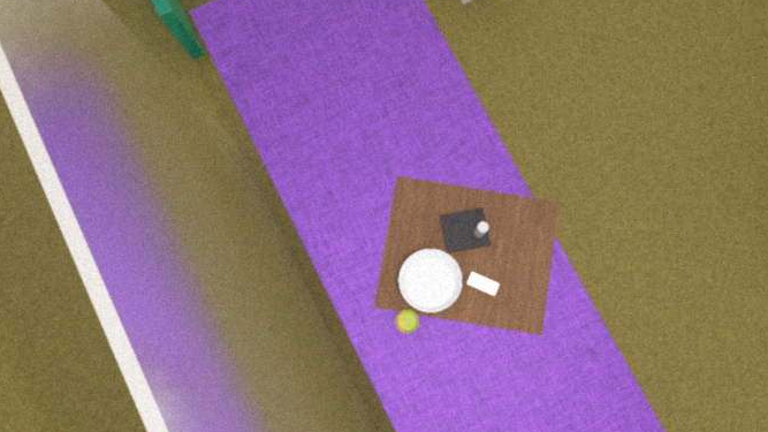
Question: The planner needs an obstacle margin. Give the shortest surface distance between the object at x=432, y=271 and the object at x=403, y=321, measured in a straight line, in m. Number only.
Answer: 0.016

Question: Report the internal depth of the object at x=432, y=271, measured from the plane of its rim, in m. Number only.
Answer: 0.051

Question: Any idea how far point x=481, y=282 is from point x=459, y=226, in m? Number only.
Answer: 0.143

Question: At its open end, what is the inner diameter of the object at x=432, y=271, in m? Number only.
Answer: 0.139

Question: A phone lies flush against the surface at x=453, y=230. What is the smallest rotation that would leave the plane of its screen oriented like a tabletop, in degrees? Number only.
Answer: 0

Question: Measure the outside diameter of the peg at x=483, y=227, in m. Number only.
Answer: 0.024

